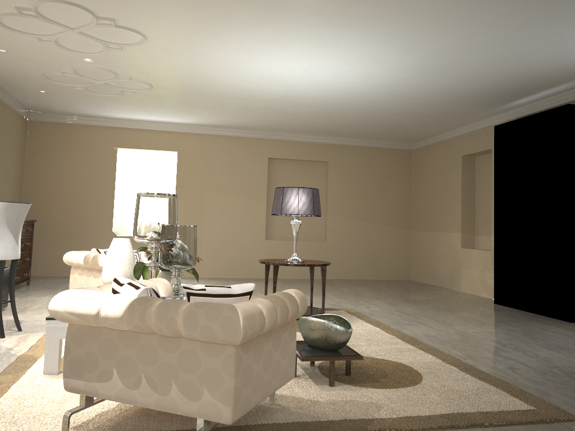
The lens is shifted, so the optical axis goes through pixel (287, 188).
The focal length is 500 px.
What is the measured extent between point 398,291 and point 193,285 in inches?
211

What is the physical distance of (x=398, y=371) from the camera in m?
2.88

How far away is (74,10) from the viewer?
3687 mm

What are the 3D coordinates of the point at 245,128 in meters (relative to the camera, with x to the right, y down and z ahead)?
(-0.67, -0.96, 7.95)

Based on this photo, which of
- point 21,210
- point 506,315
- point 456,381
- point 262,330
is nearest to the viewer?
point 262,330

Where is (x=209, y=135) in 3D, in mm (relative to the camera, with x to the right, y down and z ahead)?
(-1235, -848, 7898)

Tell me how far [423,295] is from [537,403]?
410 centimetres

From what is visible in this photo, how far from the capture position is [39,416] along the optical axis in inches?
80.5

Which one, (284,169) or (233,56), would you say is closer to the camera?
(233,56)

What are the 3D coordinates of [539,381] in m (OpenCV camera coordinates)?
(1.43, 1.09, 2.82)

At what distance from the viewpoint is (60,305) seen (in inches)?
74.8

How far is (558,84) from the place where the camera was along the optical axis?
505 cm

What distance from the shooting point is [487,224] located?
273 inches

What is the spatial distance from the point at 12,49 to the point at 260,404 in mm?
4045

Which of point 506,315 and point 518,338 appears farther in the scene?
point 506,315

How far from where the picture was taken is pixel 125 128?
7615mm

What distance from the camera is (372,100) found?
592 centimetres

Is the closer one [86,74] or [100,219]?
[86,74]

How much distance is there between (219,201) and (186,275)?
1252 mm

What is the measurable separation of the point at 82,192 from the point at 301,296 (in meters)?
6.13

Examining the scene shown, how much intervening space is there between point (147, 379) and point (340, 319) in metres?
1.29

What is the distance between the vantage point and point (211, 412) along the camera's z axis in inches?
66.2

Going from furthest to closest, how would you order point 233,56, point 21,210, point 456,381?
1. point 233,56
2. point 21,210
3. point 456,381
